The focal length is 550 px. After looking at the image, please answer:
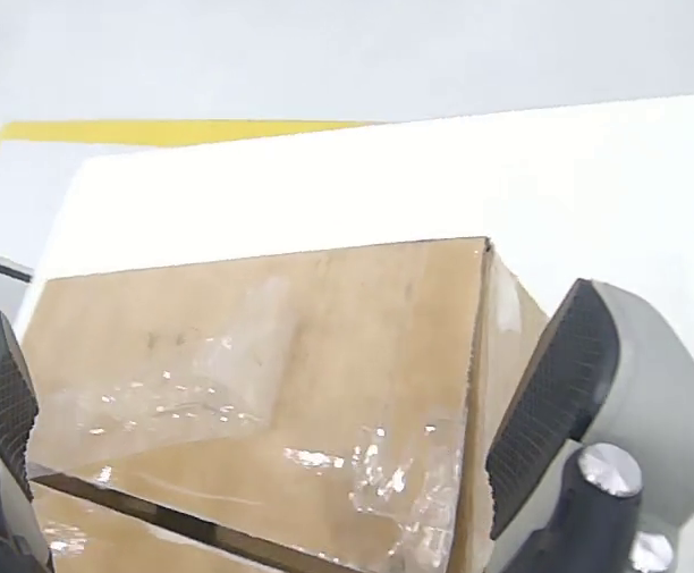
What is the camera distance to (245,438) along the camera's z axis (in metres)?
0.230

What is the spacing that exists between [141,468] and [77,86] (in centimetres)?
225.8

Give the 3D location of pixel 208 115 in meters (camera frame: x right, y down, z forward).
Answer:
(-0.412, -0.486, 1.611)

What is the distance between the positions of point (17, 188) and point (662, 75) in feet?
6.944

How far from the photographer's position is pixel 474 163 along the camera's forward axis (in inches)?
16.04

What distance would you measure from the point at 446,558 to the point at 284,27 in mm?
1618

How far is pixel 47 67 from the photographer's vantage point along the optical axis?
2310 millimetres

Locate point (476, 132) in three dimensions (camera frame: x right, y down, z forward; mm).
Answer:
(95, -107, 416)

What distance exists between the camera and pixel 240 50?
1632 millimetres

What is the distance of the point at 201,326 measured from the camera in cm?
26.6

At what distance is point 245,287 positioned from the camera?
0.258 metres

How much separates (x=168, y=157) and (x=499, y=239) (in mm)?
417

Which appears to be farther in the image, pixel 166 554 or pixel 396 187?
pixel 396 187

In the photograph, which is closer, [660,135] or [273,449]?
[273,449]

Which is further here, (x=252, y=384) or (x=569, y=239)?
(x=569, y=239)

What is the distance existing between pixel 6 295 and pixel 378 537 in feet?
3.354

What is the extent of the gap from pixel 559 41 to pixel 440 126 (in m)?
0.844

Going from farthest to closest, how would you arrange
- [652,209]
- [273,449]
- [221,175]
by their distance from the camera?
[221,175] > [652,209] > [273,449]

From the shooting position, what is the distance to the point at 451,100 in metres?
1.205

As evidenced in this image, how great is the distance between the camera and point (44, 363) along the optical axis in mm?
323

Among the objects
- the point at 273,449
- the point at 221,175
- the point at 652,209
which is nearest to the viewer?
the point at 273,449

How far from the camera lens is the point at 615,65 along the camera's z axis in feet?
3.438

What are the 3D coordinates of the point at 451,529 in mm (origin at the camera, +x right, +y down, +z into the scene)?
(31, 74, 175)
